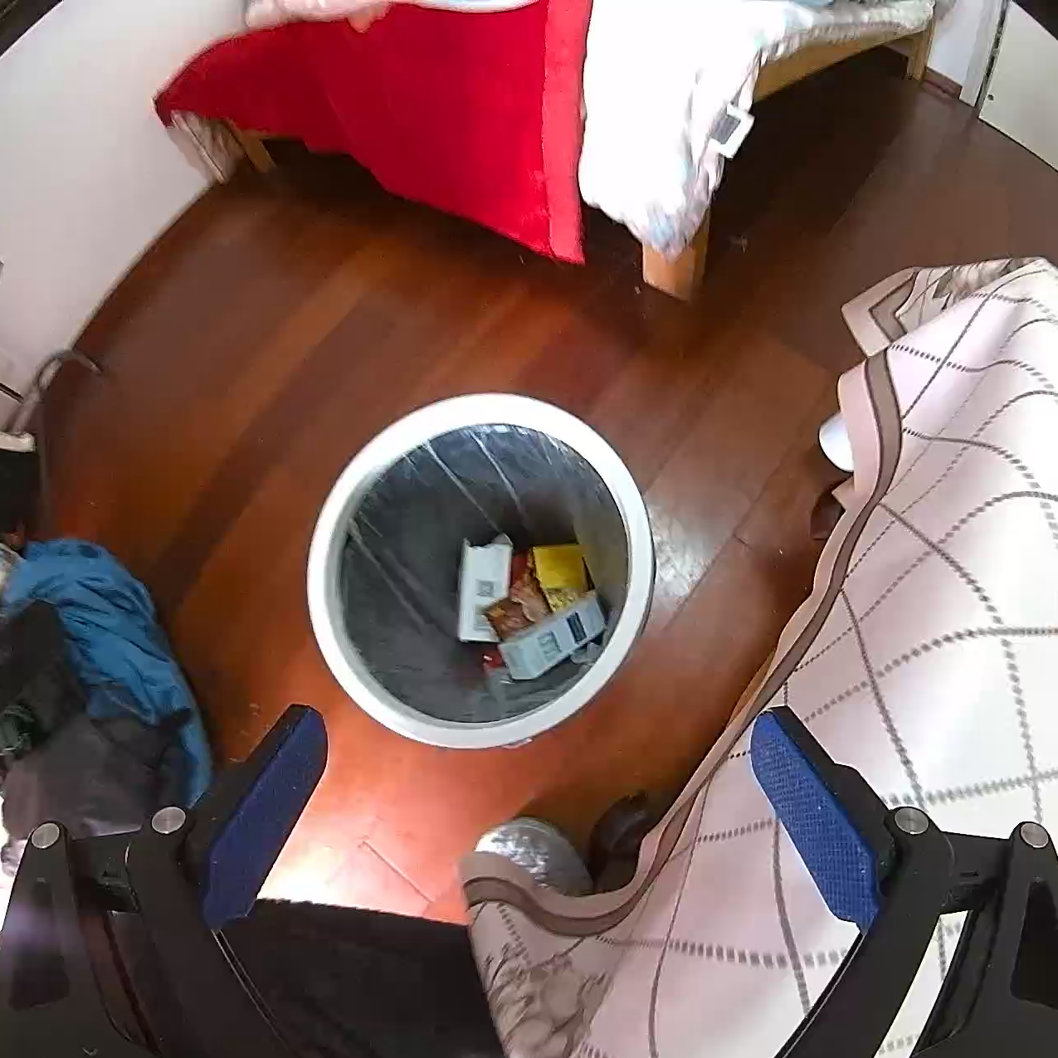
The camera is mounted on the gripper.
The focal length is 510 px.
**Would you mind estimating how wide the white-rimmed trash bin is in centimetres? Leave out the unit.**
25.1

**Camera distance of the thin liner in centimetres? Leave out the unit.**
44.6

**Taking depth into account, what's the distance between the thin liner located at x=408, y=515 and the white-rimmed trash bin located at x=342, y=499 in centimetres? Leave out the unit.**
8.0

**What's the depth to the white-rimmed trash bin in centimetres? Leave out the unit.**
37.6

